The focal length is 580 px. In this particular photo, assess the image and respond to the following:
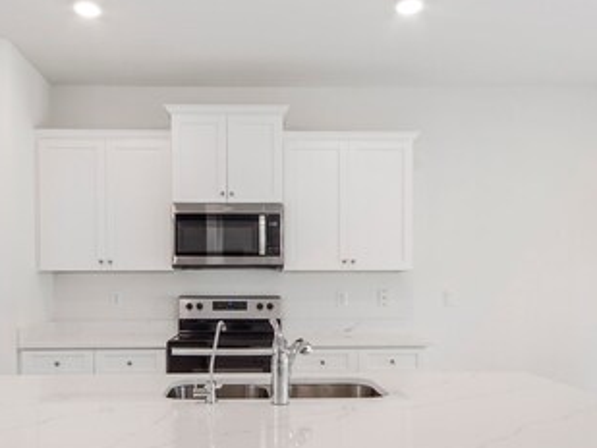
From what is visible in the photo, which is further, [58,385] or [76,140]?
[76,140]

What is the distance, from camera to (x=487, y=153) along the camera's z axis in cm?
439

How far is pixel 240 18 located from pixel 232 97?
1094 millimetres

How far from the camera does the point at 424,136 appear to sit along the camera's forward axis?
436 centimetres

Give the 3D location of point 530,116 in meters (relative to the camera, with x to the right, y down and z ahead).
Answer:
(1.66, -0.76, 4.43)

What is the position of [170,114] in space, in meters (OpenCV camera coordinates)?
(-0.85, -0.71, 3.85)

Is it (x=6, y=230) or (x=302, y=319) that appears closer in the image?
(x=6, y=230)

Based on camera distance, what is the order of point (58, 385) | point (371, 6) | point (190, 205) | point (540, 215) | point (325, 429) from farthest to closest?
point (540, 215)
point (190, 205)
point (371, 6)
point (58, 385)
point (325, 429)

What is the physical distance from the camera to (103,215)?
3782 mm

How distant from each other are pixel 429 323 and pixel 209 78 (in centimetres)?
233

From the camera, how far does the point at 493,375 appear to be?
7.41 feet

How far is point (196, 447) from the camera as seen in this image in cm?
127

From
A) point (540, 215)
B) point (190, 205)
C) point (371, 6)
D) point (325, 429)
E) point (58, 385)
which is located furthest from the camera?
point (540, 215)

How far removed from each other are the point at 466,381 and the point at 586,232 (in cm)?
277

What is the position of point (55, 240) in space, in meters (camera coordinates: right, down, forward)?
(-1.60, 0.11, 3.73)

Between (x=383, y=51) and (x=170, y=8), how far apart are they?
132 centimetres

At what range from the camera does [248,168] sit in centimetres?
380

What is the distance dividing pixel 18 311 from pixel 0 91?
1300 mm

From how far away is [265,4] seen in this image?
3.01 metres

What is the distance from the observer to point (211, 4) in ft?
9.81

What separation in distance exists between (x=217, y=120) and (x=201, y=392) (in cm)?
223

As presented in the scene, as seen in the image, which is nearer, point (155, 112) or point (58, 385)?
point (58, 385)

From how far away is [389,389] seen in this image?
198 centimetres
